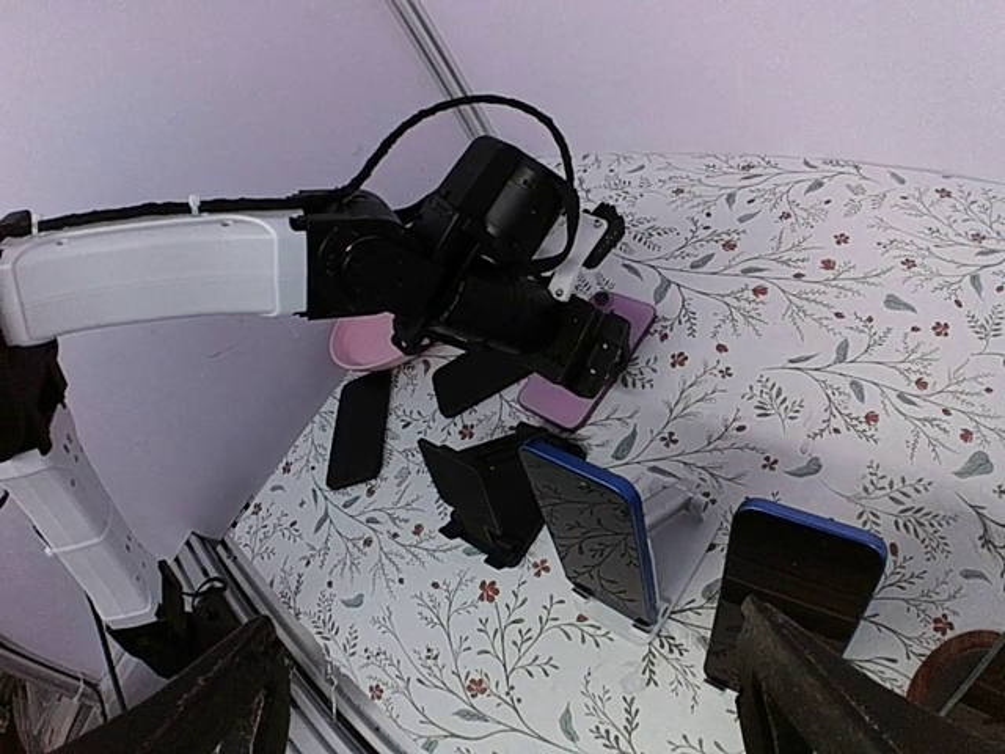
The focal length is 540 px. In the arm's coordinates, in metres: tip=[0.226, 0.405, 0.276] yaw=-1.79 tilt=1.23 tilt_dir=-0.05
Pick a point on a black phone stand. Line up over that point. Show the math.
Black phone stand: at (479, 479)
Going straight down, the gripper lands at: (701, 720)
Error right in the picture ≈ -0.103 m
Error up in the picture ≈ 0.160 m
Picture right, in the arm's axes = (cos(yaw), sin(yaw)) = (cos(-1.79), sin(-1.79)) = (-0.217, -0.976)
Picture up, in the arm's axes = (-sin(yaw), cos(yaw)) = (0.976, -0.217)
Move = error right · picture right + error up · picture up = -0.103 · (-0.217, -0.976) + 0.160 · (0.976, -0.217) = (0.179, 0.066) m
Goal = tip + move = (0.226, 0.405) + (0.179, 0.066) = (0.405, 0.471) m
Length of the move = √(0.179² + 0.066²) = 0.191 m
Lined up already (within 0.02 m)? 0.191 ≥ 0.02, so no
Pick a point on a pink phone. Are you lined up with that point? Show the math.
Pink phone: at (542, 399)
Going straight down, the gripper lands at: (701, 720)
Error right in the picture ≈ -0.087 m
Error up in the picture ≈ 0.287 m
Picture right, in the arm's axes = (cos(yaw), sin(yaw)) = (cos(-1.79), sin(-1.79)) = (-0.217, -0.976)
Picture up, in the arm's axes = (-sin(yaw), cos(yaw)) = (0.976, -0.217)
Move = error right · picture right + error up · picture up = -0.087 · (-0.217, -0.976) + 0.287 · (0.976, -0.217) = (0.299, 0.023) m
Goal = tip + move = (0.226, 0.405) + (0.299, 0.023) = (0.525, 0.428) m
Length of the move = √(0.299² + 0.023²) = 0.300 m
Lined up (within 0.02 m)? 0.300 ≥ 0.02, so no
